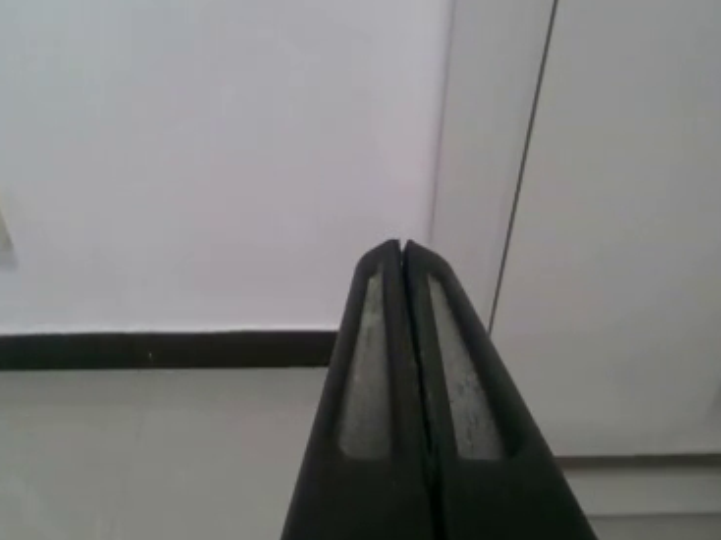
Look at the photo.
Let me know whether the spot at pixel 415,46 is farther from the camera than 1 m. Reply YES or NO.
NO.
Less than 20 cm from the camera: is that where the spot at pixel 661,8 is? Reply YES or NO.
NO.
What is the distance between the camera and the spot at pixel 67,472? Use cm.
77.3 cm.
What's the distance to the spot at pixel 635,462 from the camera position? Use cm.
80.7 cm.
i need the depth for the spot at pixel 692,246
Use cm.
50.4 cm.
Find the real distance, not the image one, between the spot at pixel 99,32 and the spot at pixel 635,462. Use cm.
79.5 cm.
